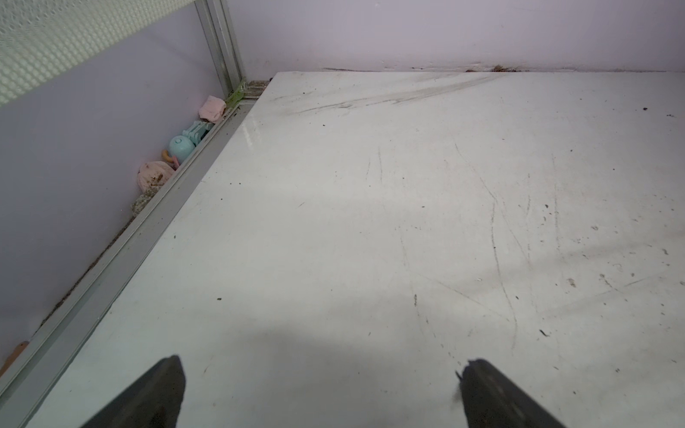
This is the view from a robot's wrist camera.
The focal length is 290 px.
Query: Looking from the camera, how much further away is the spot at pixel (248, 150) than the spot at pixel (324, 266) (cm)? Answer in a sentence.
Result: Depth difference is 9.8 centimetres.
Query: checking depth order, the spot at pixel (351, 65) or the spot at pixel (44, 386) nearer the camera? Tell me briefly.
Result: The spot at pixel (44, 386), it seems.
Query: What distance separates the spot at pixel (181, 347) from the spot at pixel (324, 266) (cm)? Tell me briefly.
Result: Around 10.0 centimetres, point to point.
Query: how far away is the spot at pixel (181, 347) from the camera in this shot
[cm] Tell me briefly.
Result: Looks like 17.4 centimetres.
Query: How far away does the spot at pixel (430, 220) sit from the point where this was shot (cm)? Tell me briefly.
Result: Estimated at 22.5 centimetres.
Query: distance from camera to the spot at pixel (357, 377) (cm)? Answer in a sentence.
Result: I'd say 15.9 centimetres.
